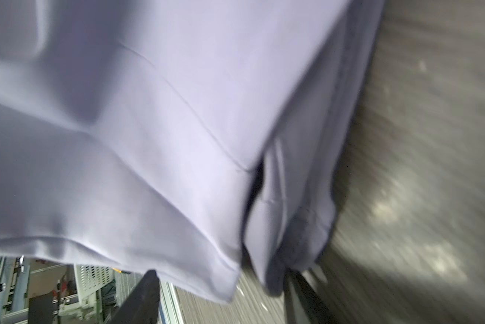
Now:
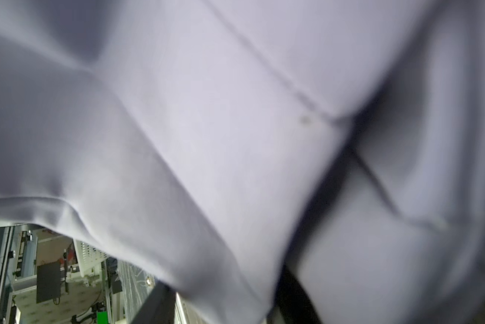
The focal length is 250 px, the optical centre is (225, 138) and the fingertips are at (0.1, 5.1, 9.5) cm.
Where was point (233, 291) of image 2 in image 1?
[216, 269]
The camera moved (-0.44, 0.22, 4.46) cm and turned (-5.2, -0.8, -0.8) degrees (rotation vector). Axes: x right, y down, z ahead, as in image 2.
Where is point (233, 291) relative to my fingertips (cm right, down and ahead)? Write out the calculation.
Match in image 1: (216, 269)
Lens distortion: small
Corrected for the turn = (216, 269) rotated by (5.2, 0.8, 0.8) degrees = (218, 241)
Parallax in y = 241 - 291 = -50 px
Pixels from centre = 241 - 138 = 103 px
Depth = (focal length * move down - pixels from centre * move ahead) / parallax = (250 * 0.22 - 103 * 4.46) / (-50) = (55 - 459.38) / (-50) = -404.38 / (-50) = 8.1 cm
Right of the camera: about 0.3 cm
Down from the camera: about 4.6 cm
From the fingertips = (right, down, depth) - fingertips = (0.3, 4.6, 8.1) - (0.1, 5.1, 9.5) = (0.2, -0.5, -1.4) cm
Is that point where the fingertips would close? maybe
